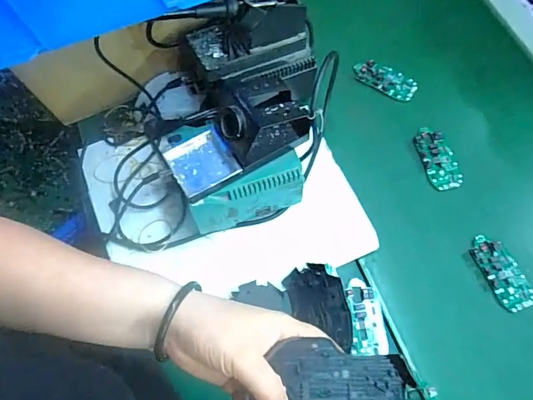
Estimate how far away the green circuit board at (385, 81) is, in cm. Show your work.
Edge pixels: (353, 65), (413, 95)
Physical size ≈ 10.4 cm
Size in pixels = √((413 − 353)² + (95 − 65)²) = 67 px
Focal length ≈ 400 px
Distance from the camera = focal length × physical size ÷ size in pixels = 400 × 10.4 ÷ 67 = 62.1 cm
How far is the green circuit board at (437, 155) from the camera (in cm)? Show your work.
Edge pixels: (424, 127), (450, 189)
Physical size ≈ 9.6 cm
Size in pixels = √((450 − 424)² + (189 − 127)²) = 67 px
Distance from the camera = focal length × physical size ÷ size in pixels = 400 × 9.6 ÷ 67 = 57.3 cm
